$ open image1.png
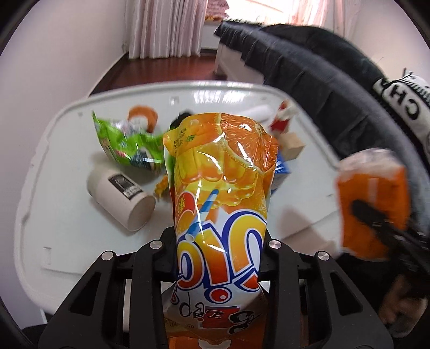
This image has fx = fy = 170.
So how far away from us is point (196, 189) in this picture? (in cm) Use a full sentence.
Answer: The range from the camera to point (196, 189) is 8.0 centimeters.
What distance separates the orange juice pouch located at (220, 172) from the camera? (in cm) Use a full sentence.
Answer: The scene depth at the orange juice pouch located at (220, 172) is 8.2 centimeters.
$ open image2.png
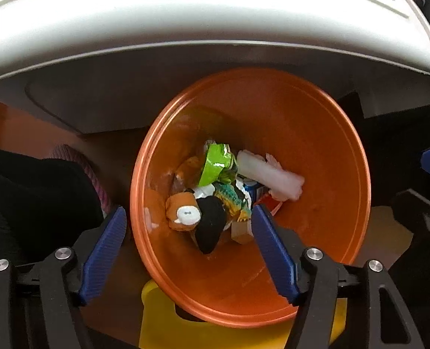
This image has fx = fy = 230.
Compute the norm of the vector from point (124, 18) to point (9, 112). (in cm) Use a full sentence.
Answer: The distance of point (124, 18) from point (9, 112) is about 57.1 centimeters.
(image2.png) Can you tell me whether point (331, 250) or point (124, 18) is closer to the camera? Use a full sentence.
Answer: Between point (331, 250) and point (124, 18), the one closer to the camera is point (124, 18).
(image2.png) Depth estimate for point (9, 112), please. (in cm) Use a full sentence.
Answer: From where the picture was taken, point (9, 112) is about 39.6 centimeters away.
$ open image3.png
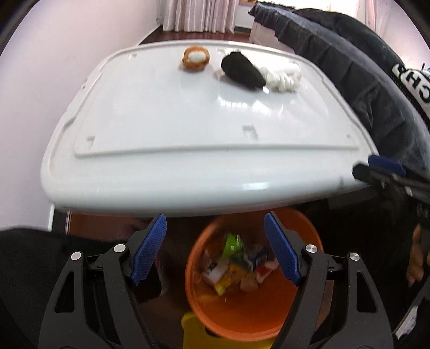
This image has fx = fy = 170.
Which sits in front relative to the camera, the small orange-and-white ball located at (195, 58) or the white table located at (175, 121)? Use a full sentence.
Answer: For the small orange-and-white ball located at (195, 58) versus the white table located at (175, 121), closer to the camera is the white table.
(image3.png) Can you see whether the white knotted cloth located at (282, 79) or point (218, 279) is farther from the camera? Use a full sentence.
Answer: Measured from the camera, the farther of the white knotted cloth located at (282, 79) and point (218, 279) is point (218, 279).
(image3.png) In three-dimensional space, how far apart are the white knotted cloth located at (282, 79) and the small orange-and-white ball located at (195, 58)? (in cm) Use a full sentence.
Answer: Taking depth into account, the white knotted cloth located at (282, 79) and the small orange-and-white ball located at (195, 58) are 16.8 centimeters apart.
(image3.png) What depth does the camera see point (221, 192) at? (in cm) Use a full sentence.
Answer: From the lens, point (221, 192) is about 17.0 centimeters away.
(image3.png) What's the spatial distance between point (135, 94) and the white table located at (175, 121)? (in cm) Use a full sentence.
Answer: Between point (135, 94) and the white table located at (175, 121), the distance is 10.4 centimeters.
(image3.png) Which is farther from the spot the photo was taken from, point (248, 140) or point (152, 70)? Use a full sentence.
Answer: When point (248, 140) and point (152, 70) are compared by camera distance, the farther is point (152, 70).
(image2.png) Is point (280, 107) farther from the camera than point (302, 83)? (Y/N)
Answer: Y.
